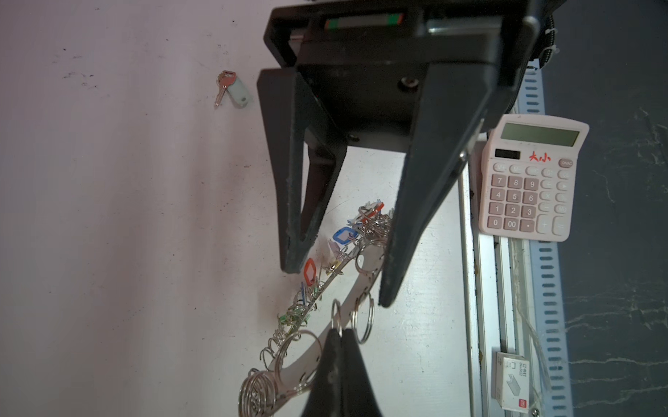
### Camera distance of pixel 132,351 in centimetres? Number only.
31.3

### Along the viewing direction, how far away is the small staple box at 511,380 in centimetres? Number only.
29.7

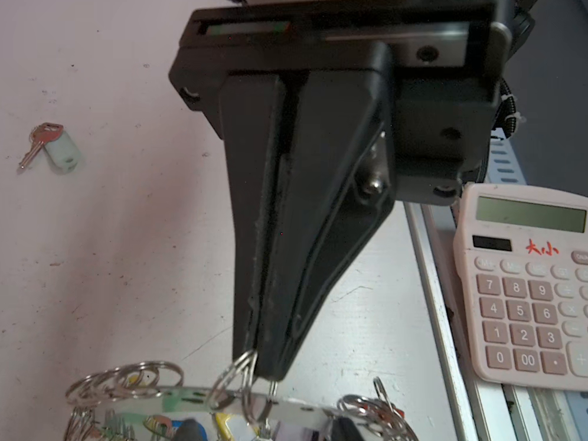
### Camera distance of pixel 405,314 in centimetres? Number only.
32.7

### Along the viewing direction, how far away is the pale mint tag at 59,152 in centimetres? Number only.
33.4

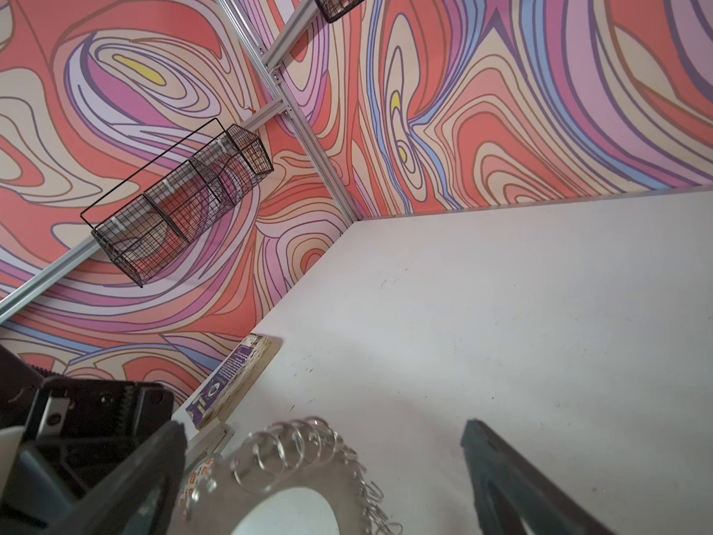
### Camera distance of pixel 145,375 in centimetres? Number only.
64.4

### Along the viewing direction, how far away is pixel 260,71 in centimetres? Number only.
74.7

